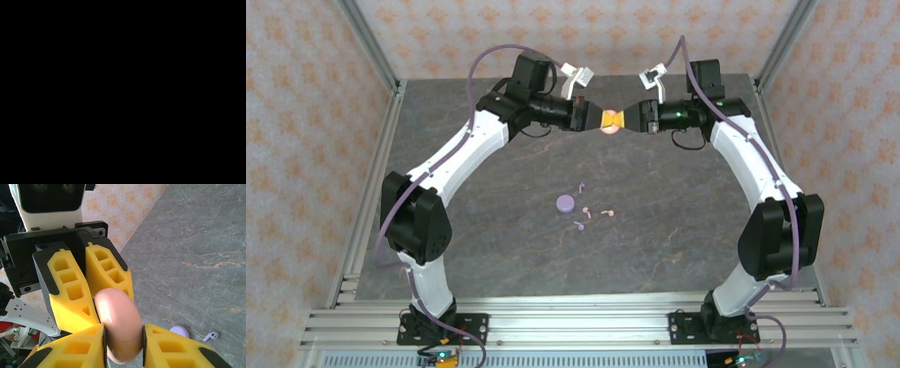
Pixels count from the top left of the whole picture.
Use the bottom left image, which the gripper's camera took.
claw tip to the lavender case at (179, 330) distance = 29 centimetres
